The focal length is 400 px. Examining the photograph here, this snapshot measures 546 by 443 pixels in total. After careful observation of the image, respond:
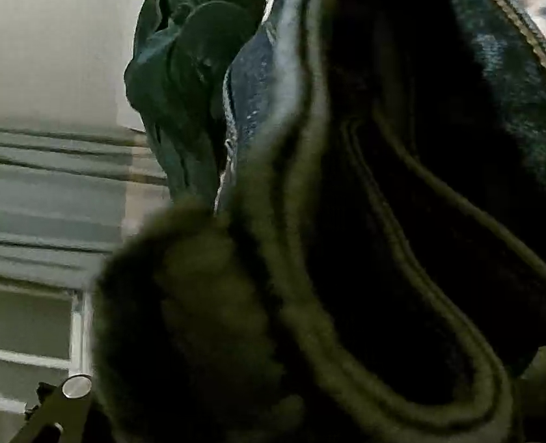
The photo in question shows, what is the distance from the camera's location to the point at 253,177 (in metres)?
0.054

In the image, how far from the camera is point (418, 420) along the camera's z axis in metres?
0.047

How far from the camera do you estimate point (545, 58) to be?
5.9 cm

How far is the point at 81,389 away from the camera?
75mm
